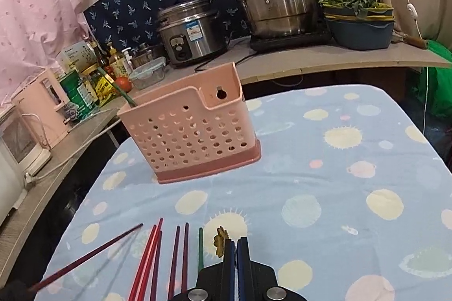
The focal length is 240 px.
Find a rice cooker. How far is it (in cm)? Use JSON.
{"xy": [190, 33], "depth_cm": 76.1}
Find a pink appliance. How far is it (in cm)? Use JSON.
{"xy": [45, 111], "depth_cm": 59.9}
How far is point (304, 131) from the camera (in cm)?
39.8
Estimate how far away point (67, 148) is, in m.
0.569
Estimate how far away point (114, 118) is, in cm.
69.0
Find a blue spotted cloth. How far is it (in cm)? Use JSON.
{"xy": [371, 198], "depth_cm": 26.2}
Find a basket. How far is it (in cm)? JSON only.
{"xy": [190, 135], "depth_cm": 34.7}
